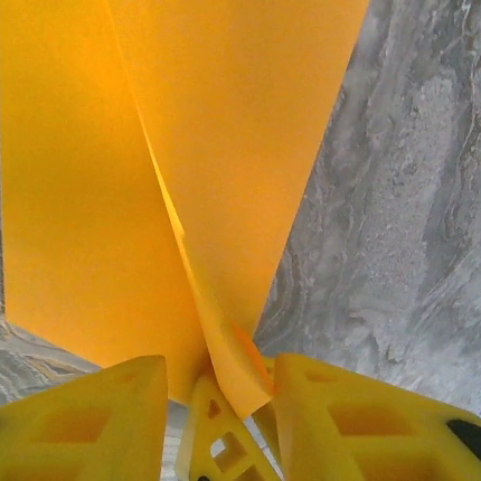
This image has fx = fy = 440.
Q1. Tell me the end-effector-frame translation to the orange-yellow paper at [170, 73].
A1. 1.2 cm to the left, 5.7 cm up, 3.9 cm forward

